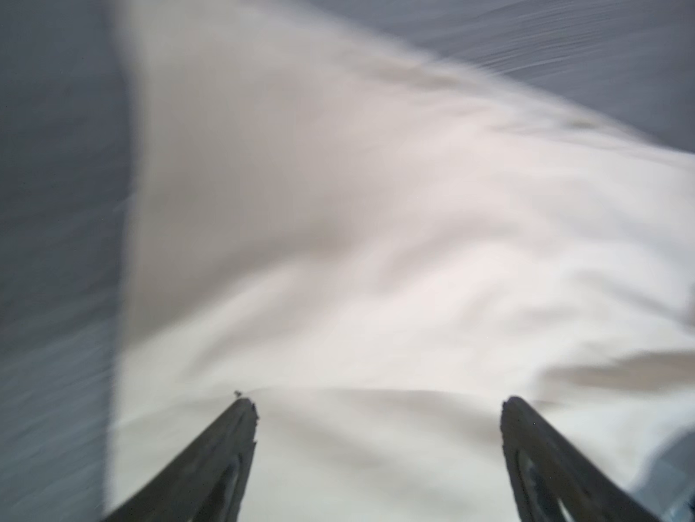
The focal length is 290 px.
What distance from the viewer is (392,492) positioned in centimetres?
19.7

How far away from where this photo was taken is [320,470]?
0.184 meters

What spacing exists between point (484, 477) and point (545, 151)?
237mm

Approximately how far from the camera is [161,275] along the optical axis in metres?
0.154

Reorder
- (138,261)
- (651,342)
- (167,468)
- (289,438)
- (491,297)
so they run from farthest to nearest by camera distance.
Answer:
(651,342) → (491,297) → (289,438) → (138,261) → (167,468)

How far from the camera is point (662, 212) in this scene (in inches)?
9.75

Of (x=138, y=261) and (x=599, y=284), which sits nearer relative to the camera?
(x=138, y=261)

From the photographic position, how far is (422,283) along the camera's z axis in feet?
0.616

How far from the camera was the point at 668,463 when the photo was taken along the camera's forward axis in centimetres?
28.0

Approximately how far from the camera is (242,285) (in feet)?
0.538

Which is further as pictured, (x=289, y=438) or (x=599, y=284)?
(x=599, y=284)

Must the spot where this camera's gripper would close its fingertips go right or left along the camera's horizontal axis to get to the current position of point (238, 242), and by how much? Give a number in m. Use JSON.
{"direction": "left", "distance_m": 0.066}

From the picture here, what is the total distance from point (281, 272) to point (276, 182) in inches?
1.83

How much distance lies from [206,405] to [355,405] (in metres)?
0.084

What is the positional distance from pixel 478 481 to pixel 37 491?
0.835 feet

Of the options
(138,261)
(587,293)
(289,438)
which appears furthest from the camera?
(587,293)

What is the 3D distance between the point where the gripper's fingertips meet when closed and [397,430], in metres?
0.116

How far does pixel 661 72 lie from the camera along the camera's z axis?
238mm

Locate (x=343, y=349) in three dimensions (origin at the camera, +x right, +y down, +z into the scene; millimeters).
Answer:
(-1, 50, 180)

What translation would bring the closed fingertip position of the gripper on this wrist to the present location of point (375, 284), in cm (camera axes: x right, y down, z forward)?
(1.0, -3.4, 8.5)

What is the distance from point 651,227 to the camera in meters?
0.244

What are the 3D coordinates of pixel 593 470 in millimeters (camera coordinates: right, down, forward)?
(55, 44, 62)

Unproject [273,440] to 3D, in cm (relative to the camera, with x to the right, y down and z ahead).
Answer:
(-4.1, 9.5, 17.5)

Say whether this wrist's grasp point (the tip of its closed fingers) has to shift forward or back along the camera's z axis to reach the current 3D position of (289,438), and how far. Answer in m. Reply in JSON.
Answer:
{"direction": "forward", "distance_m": 0.082}

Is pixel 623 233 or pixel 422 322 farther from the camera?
pixel 623 233

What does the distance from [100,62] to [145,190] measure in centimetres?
5.5

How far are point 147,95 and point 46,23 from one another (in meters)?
0.042
